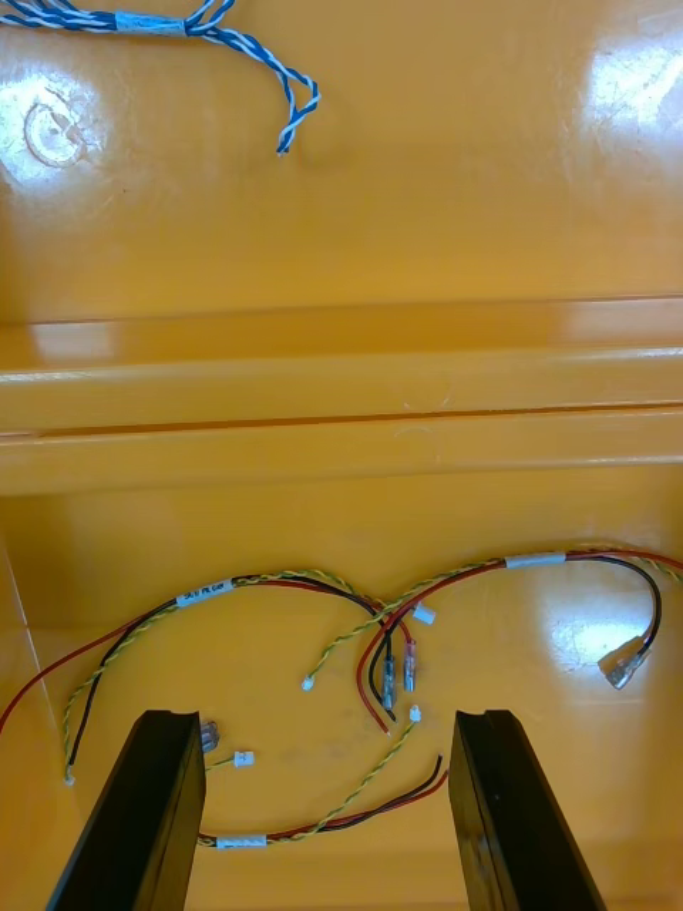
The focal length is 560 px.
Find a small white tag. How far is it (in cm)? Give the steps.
Position in the image: (128, 23)
Edges: (115, 21), (184, 26)
Span in pixels = √((184 − 115)² + (26 − 21)²) = 69 px
Real span ≈ 1.9 cm
Distance from the camera = focal length × real span / span in pixels = 560 × 1.9 / 69 = 15.4 cm
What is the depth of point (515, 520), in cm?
21.6
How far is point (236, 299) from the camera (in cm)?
18.8
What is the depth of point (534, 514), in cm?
21.6
